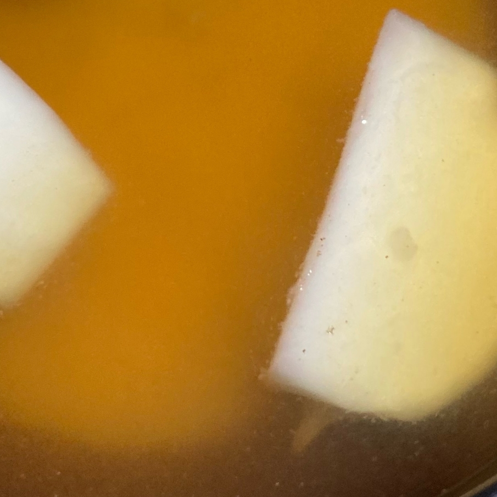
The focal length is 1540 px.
In this picture, how far from the camera is the turnip wedge at 424,232?
A. 0.290 m
B. 0.167 m
B. 0.167 m
